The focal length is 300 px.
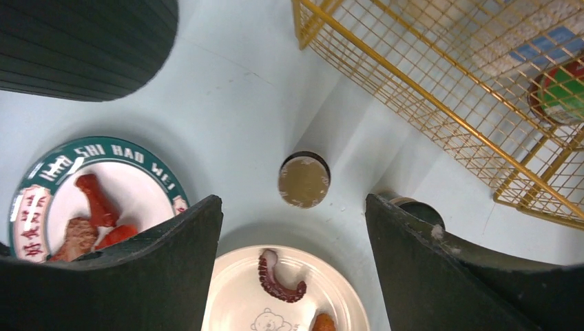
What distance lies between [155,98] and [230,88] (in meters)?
0.082

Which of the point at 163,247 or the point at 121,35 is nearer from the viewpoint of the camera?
the point at 163,247

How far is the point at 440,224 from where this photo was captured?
0.667ft

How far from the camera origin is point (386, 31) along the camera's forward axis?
29.8 centimetres

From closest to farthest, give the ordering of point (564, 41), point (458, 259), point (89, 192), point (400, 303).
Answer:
point (458, 259) < point (400, 303) < point (564, 41) < point (89, 192)

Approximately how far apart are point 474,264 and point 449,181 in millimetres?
270

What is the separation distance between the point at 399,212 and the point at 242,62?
0.830ft

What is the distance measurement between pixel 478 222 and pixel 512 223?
1.34 inches

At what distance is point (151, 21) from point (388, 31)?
22.6cm

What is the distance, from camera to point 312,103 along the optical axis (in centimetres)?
30.9

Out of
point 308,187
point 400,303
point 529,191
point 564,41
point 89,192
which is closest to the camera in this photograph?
point 400,303

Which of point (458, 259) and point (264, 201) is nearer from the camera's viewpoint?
point (458, 259)

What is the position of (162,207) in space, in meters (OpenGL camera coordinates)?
(-0.139, -0.043, -0.312)

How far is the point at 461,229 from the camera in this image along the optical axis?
306 millimetres

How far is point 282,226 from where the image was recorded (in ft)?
1.034

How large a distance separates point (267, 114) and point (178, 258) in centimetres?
23.4

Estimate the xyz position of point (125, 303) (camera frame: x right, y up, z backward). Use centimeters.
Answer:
(-3.7, -3.0, -6.5)

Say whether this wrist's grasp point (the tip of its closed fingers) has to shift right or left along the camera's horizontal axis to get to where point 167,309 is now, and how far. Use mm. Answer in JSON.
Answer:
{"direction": "left", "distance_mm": 36}

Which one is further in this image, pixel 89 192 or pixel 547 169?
pixel 89 192

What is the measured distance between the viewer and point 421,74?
0.299 meters

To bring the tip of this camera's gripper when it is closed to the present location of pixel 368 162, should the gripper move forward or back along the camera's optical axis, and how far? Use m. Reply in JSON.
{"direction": "forward", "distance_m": 0.159}

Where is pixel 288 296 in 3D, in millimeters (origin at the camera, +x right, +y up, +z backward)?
(-6, -132, -301)

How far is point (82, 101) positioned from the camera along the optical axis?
32.2cm

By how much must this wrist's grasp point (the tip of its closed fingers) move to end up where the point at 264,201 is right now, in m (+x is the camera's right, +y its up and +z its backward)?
(-0.032, -0.019, -0.166)

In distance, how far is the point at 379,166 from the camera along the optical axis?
308mm

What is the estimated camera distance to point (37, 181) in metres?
0.309

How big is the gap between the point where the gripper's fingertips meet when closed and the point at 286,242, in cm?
17.8
